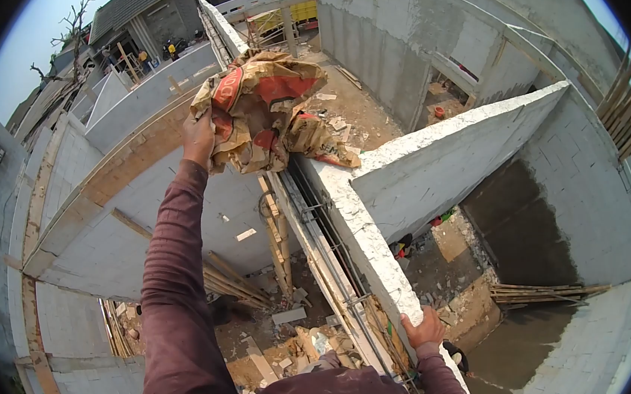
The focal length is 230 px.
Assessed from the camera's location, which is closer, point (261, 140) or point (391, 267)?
point (391, 267)

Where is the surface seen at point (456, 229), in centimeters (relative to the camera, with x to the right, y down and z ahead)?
(332.1, 72.1, 464.2)

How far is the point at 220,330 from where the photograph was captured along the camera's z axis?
13.443 feet

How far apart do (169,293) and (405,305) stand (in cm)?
54.9

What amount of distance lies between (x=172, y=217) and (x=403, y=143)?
718mm

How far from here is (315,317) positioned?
159.90 inches

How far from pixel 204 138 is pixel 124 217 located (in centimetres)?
163.1

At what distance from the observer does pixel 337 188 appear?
0.69m

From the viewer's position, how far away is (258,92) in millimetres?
462

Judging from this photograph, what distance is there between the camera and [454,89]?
7.48m

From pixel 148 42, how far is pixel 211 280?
12435 mm

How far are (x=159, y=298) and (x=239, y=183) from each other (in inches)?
69.51

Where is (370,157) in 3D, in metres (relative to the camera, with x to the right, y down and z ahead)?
(0.177, -0.129, 0.732)

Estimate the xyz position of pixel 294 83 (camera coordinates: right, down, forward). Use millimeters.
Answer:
(-54, -294, 542)

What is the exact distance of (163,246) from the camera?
28.7cm

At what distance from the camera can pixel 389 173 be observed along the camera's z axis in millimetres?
778

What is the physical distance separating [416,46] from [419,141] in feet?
16.41

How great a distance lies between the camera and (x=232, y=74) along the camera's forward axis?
40.9 centimetres

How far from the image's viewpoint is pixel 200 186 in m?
0.36
